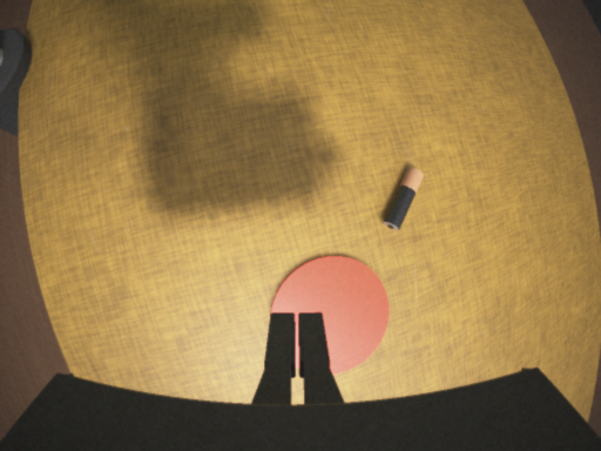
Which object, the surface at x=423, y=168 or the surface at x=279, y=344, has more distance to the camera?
the surface at x=423, y=168

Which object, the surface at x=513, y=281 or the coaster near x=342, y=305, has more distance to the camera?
the surface at x=513, y=281

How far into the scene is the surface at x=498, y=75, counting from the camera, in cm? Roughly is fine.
27 cm

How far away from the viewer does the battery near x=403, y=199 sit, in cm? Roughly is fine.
22 cm

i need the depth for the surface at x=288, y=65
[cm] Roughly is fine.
22 cm

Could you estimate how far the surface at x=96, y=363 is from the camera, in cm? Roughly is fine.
18 cm

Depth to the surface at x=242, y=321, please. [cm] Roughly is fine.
21 cm

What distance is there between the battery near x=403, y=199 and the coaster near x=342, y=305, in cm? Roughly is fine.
9 cm

